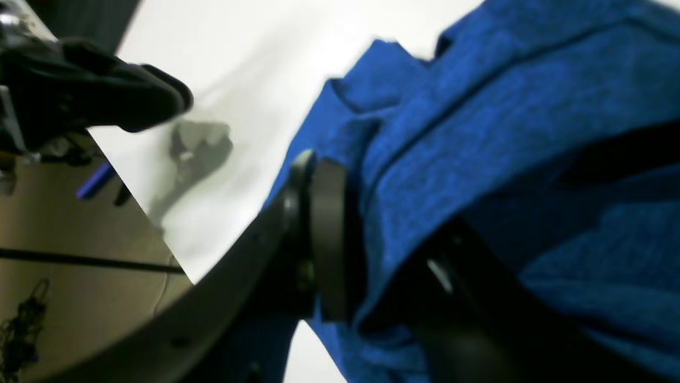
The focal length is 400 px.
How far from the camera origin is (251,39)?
1.080ft

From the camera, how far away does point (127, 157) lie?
0.412 m

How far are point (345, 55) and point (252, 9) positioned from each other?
0.127m

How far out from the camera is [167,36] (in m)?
0.420

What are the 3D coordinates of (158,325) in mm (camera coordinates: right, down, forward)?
(-27, 20, 63)

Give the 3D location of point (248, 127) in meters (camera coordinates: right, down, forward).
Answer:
(-0.066, -0.047, 0.303)

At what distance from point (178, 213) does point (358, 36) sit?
20.1cm

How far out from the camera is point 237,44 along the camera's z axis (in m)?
0.339

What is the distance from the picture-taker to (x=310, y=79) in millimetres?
276

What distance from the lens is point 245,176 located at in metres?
0.293

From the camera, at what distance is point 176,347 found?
5.8cm

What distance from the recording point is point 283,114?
0.282 meters

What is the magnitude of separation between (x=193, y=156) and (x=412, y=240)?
11.42 inches

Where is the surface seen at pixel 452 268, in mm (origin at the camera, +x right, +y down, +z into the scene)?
(21, 15, 74)

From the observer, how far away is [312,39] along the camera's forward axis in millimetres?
284
